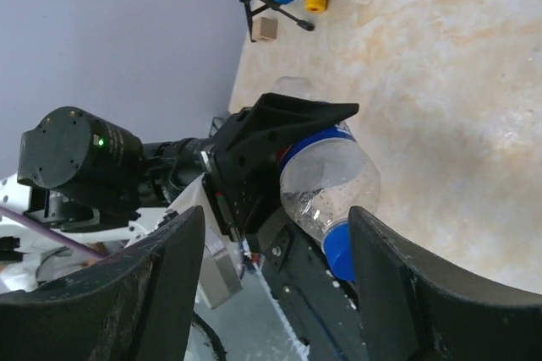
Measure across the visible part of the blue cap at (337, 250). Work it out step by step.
True span: about 2.8 cm
Opposite edges: (334, 227), (341, 279)
Span in pixels = sqrt((341 - 334)^2 + (279 - 227)^2) = 52 px
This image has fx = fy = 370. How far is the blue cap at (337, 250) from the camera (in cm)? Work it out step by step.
Distance = focal length * true span / span in pixels = 370 * 2.8 / 52 = 19.9 cm
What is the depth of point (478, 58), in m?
0.29
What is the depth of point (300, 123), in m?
0.27
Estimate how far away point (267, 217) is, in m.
0.27
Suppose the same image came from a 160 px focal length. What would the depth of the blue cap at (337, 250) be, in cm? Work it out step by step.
Distance = focal length * true span / span in pixels = 160 * 2.8 / 52 = 8.6 cm
